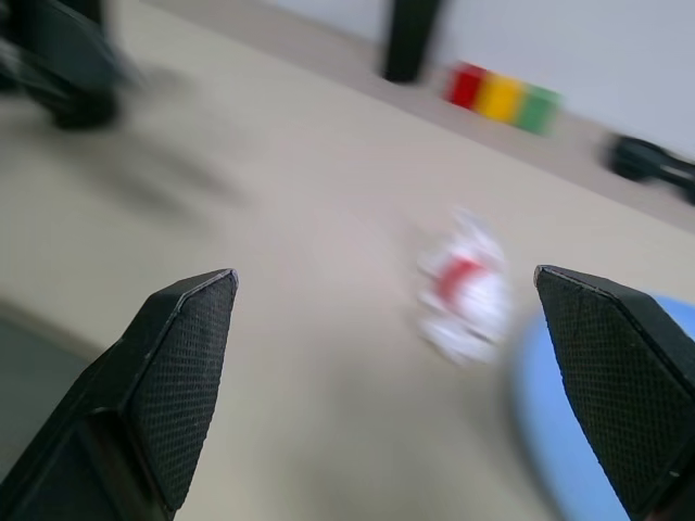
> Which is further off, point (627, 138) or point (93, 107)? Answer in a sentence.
Of point (627, 138) and point (93, 107), the one with the larger depth is point (627, 138).
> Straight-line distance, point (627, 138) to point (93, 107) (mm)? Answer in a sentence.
The vector from point (627, 138) to point (93, 107) has a length of 521 mm.
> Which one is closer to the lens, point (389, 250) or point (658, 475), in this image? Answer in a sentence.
Between point (389, 250) and point (658, 475), the lens is nearest to point (658, 475).
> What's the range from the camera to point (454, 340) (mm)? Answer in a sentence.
The range from the camera to point (454, 340) is 248 mm.
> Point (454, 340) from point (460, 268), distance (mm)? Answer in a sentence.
The 3D distance between point (454, 340) and point (460, 268) comes to 42 mm.
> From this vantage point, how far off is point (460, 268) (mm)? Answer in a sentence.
Point (460, 268) appears at a camera distance of 248 mm.
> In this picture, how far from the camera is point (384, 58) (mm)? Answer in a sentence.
Relative to the camera, point (384, 58) sits at a depth of 543 mm.
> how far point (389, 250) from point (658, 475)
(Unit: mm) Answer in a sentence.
Going straight from point (389, 250) to point (658, 475) covers 243 mm.
